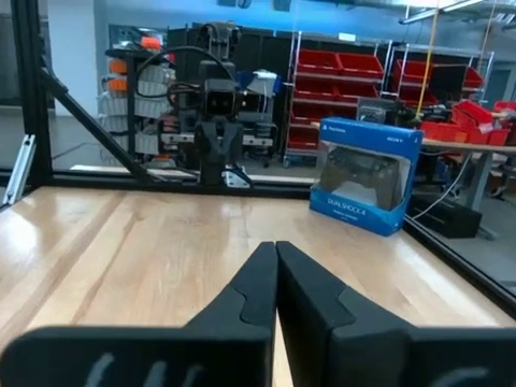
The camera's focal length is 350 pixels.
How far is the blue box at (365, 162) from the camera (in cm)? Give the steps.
Actual size ≈ 17.9 cm
Opposite edges: (355, 225), (372, 123)
Size in pixels = √((372 - 355)² + (225 - 123)²) = 103 px
Distance from the camera = focal length · actual size / size in pixels = 350 · 17.9 / 103 = 60.8 cm
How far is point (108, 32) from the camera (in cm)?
427.7
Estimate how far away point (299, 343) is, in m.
0.08
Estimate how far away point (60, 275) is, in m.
0.41
